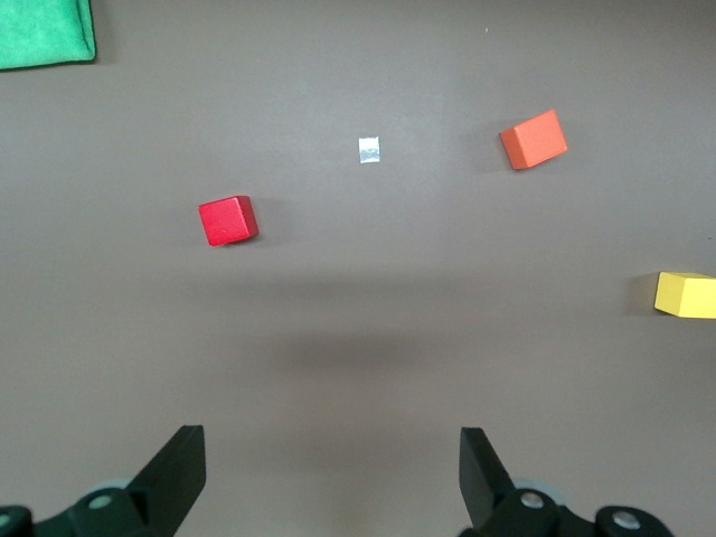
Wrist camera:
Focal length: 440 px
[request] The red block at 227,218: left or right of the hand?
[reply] Left.
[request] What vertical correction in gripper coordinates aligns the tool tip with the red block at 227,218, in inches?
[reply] 3.7 inches up.
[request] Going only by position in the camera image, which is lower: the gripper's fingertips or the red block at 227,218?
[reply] The gripper's fingertips.
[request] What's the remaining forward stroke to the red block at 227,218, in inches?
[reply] 13.4 inches.
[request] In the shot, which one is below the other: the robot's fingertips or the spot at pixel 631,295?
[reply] The robot's fingertips.
